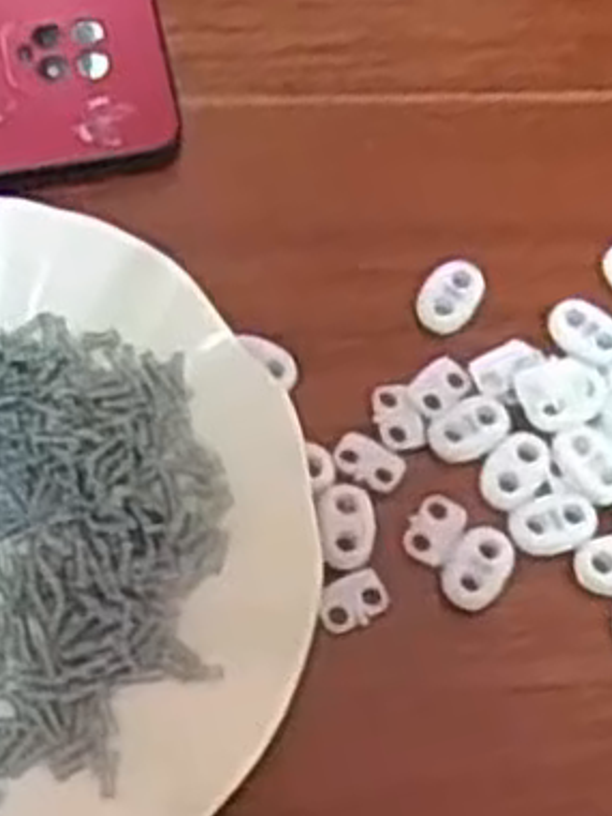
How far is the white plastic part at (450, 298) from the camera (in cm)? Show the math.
Opposite edges: (450, 260), (450, 335)
Physical span ≈ 2.1 cm
Span in pixels = 335 - 260 = 75 px
Focal length ≈ 1480 px
Depth = focal length · physical span / span in pixels = 1480 · 2.1 / 75 = 41.4 cm
